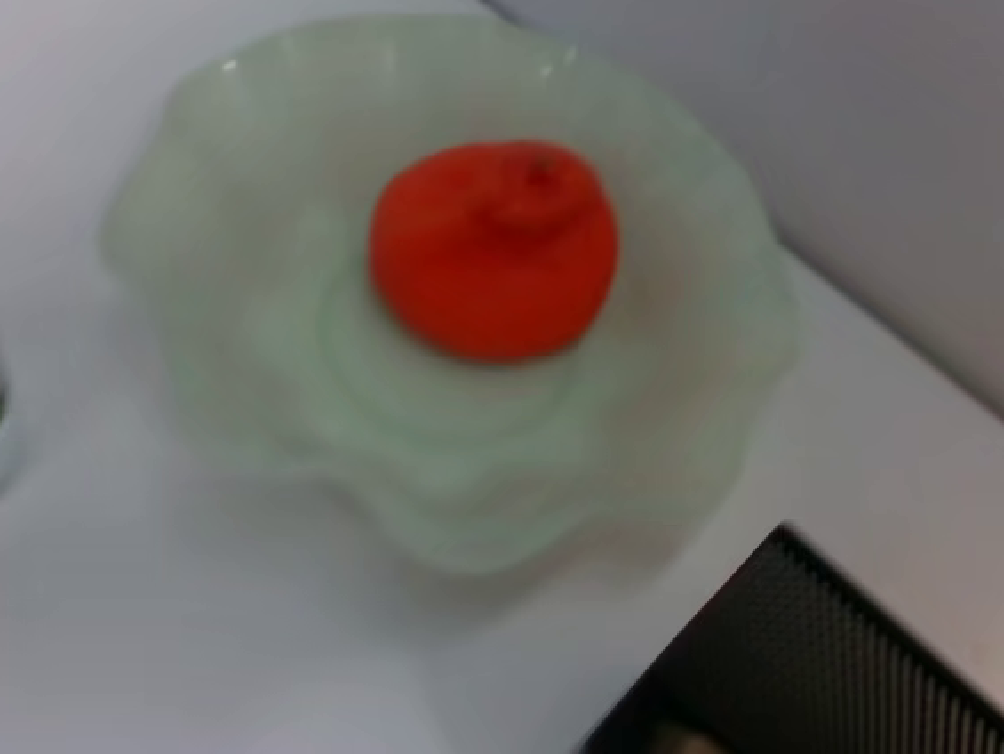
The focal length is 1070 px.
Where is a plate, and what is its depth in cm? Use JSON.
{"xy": [185, 134], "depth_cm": 34.4}
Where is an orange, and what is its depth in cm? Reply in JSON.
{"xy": [494, 249], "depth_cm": 34.7}
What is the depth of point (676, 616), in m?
0.342
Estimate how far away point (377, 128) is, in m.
0.397
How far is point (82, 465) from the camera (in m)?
0.332
